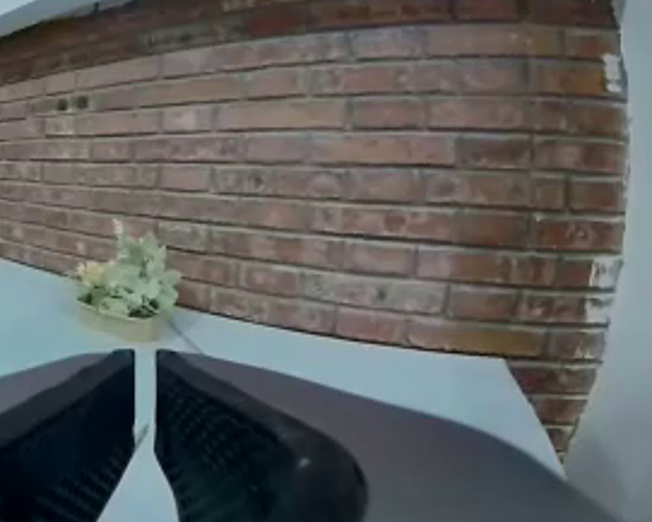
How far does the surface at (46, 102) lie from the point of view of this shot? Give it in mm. 637 millimetres
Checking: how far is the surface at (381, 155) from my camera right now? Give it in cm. 61.0 centimetres
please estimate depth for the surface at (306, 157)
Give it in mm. 620 millimetres
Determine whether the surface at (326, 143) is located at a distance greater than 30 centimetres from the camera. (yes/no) Yes
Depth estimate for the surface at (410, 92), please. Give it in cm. 58.5 centimetres
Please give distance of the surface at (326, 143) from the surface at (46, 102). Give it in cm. 68.3 centimetres
